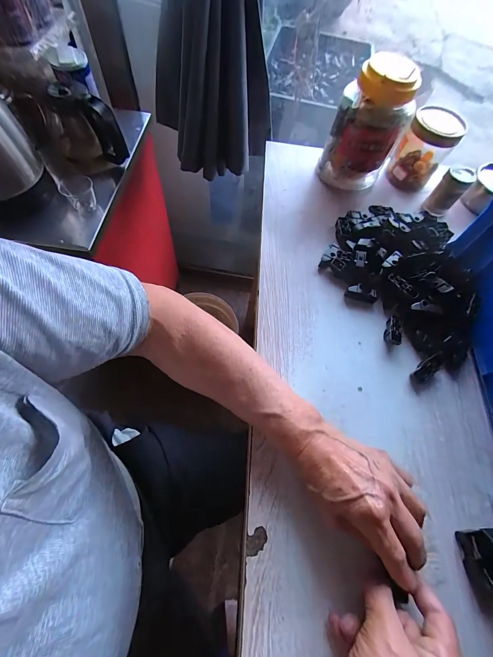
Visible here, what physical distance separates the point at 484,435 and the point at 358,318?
206 millimetres

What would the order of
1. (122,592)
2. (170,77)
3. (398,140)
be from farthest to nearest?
(170,77) → (398,140) → (122,592)

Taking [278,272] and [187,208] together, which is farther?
[187,208]

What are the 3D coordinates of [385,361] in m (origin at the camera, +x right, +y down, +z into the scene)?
(0.191, 0.046, 0.388)

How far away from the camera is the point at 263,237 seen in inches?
18.55

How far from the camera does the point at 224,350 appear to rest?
0.302 m

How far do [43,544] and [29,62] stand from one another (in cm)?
69.2

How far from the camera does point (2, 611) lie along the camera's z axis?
0.585ft

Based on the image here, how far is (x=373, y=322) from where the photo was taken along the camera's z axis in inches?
16.18

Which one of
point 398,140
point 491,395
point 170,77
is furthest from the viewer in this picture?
point 170,77

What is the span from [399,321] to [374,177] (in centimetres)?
30.1

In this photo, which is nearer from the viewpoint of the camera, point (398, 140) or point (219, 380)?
point (219, 380)

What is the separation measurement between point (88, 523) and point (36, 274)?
0.243 m

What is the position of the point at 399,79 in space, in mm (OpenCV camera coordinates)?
(214, -349, 397)

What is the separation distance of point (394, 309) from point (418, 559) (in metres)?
0.284

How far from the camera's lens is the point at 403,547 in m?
0.247

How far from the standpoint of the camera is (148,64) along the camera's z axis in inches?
38.76

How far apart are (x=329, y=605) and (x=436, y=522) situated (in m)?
0.144

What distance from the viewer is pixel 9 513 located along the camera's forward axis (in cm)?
19.5

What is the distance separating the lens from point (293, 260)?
1.510 ft

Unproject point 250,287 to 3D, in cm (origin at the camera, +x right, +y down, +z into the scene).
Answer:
(2.0, -18.8, 131.1)

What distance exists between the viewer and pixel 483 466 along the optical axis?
1.100ft

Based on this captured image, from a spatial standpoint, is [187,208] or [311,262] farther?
[187,208]
